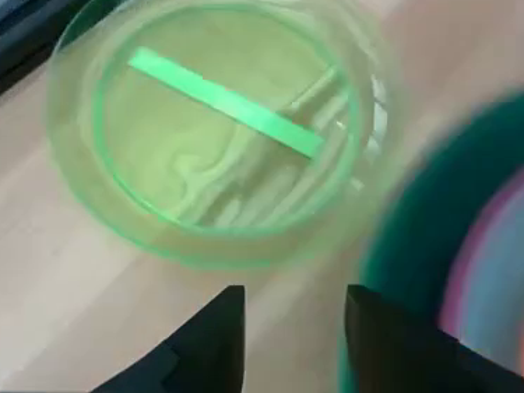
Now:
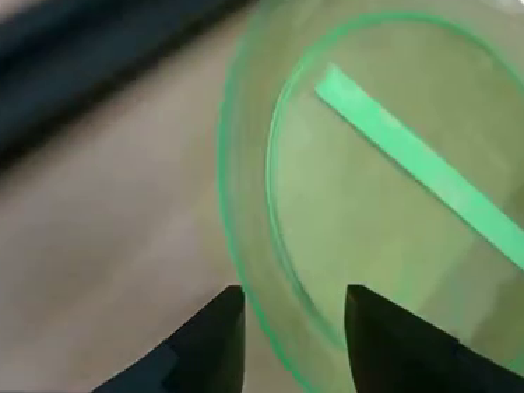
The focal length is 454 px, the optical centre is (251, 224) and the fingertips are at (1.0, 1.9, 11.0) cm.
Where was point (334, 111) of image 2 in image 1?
[144, 73]
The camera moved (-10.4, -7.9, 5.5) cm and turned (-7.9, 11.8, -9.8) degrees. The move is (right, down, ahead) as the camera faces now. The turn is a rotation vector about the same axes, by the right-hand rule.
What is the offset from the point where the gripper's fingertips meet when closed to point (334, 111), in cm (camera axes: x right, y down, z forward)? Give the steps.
Same point in image 1: (144, 73)
Lens distortion: small
Corrected for the turn = (144, 73) rotated by (7.9, -11.8, 9.8) degrees = (66, -41)
Shift in x = 66 − 334 = -268 px
Pixels from centre = 66 − 251 = -185 px
Depth = (focal length × move right − pixels from centre × move ahead) ÷ shift = (454 × (-10.4) − (-185) × 5.5) ÷ (-268) = (-4721.6 − (-1017.5)) ÷ (-268) = -3704.1 ÷ (-268) = 13.8 cm
Right of the camera = (x − centre x) × depth ÷ focal length = (334 − 251) × 13.8 ÷ 454 = 2.5 cm
Down from the camera = (y − centre y) × depth ÷ focal length = (111 − 224) × 13.8 ÷ 454 = -3.4 cm
From the fingertips = (right, down, depth) − fingertips = (2.5, -3.4, 13.8) − (1.0, 1.9, 11.0) = (1.5, -5.3, 2.8) cm
Between the fingers? no
